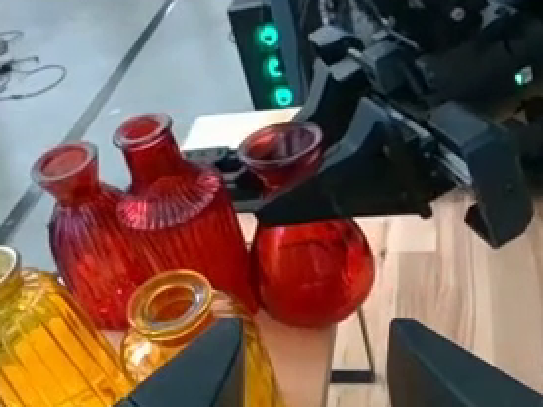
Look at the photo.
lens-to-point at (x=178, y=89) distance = 304.1 centimetres
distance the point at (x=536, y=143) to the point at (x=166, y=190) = 42.1 centimetres
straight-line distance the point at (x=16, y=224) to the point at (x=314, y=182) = 238.8 centimetres
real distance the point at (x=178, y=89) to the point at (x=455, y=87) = 283.6 centimetres
